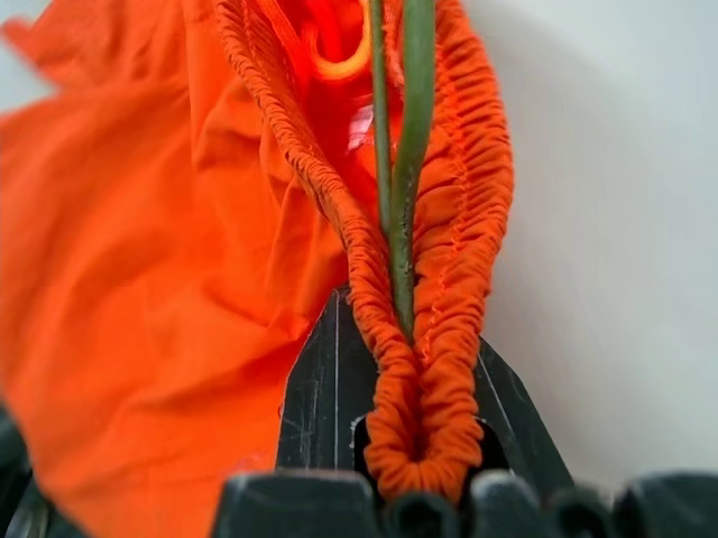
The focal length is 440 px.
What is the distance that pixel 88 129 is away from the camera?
8.11 inches

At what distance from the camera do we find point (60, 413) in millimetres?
170

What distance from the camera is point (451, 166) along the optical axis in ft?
0.259

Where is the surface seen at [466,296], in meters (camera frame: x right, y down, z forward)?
(0.017, 0.004, 0.067)

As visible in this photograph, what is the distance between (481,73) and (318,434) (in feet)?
0.226

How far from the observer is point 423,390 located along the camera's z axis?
2.50 inches

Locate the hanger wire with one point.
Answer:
(406, 191)

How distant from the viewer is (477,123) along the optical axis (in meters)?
0.080

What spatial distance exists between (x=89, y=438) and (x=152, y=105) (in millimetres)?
146

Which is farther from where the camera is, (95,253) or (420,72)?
(95,253)

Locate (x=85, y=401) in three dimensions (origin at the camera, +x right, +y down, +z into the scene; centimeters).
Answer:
(-10.4, 5.2, 17.0)

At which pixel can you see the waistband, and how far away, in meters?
(443, 337), 0.065 meters

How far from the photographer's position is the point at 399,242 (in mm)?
76

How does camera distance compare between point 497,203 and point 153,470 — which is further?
point 153,470

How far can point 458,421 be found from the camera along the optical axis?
60mm

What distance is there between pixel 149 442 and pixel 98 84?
6.72 inches

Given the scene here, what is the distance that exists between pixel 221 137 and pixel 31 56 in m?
0.146

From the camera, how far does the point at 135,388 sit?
166 millimetres

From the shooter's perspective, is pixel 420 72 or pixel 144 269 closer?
pixel 420 72
